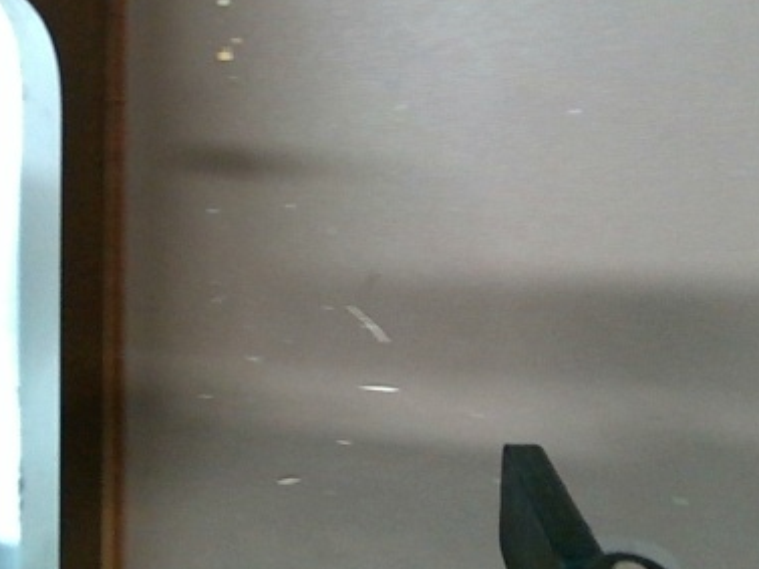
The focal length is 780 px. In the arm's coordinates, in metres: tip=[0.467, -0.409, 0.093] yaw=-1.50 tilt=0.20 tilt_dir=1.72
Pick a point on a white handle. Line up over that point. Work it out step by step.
White handle: at (3, 33)
Where the gripper would land: (353, 325)
Error right in the picture ≈ -0.027 m
Error up in the picture ≈ 0.088 m
Picture right, in the arm's axes = (cos(yaw), sin(yaw)) = (cos(-1.50), sin(-1.50)) = (0.071, -0.997)
Picture up, in the arm's axes = (-sin(yaw), cos(yaw)) = (0.997, 0.071)
Move = error right × picture right + error up × picture up = -0.027 × (0.071, -0.997) + 0.088 × (0.997, 0.071) = (0.086, 0.033) m
Goal = tip + move = (0.467, -0.409) + (0.086, 0.033) = (0.553, -0.376) m
Distance to move = √(0.086² + 0.033²) = 0.092 m
Already lined up (within 0.02 m)? 0.092 ≥ 0.02, so no
